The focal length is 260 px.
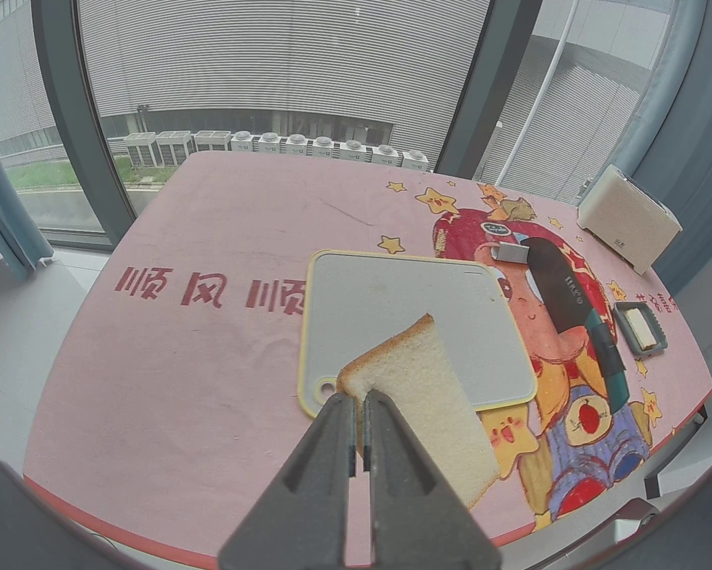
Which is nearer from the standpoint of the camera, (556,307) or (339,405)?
(339,405)

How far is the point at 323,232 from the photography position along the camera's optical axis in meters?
0.355

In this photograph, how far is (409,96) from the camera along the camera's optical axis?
0.739 metres

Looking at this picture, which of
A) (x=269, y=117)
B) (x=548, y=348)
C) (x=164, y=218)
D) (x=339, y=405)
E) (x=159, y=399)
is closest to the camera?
(x=339, y=405)

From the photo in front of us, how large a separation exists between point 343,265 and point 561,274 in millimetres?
302

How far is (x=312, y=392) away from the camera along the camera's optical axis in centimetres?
22.4

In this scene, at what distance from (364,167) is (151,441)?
1.715ft

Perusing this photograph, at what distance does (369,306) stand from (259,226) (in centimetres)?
18.7

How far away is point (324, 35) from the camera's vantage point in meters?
0.575

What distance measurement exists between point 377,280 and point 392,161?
0.772 meters

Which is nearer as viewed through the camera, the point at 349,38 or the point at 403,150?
the point at 349,38

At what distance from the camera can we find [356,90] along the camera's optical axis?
2.372 ft

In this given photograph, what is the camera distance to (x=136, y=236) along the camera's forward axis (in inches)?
11.60

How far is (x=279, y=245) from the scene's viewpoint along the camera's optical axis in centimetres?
32.8

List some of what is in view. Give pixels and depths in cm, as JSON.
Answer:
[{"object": "bread slice", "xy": [432, 409], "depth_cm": 8.7}]

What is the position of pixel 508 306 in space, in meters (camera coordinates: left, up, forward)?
(-0.201, -0.031, 0.322)

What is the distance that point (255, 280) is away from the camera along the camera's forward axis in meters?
0.289

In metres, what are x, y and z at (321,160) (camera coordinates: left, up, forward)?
(0.068, 0.246, 0.484)
